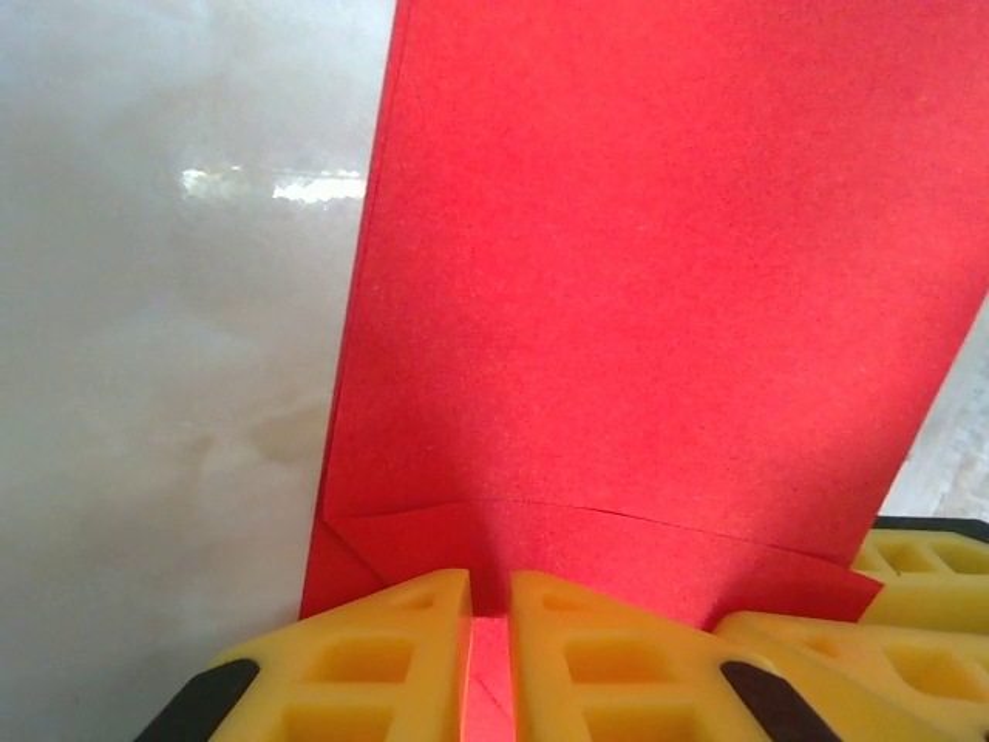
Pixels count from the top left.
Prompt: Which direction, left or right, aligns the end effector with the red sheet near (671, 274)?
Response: right

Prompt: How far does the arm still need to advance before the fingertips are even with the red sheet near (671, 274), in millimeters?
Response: 14

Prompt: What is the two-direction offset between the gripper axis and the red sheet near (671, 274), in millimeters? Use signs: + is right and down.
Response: [25, -47]

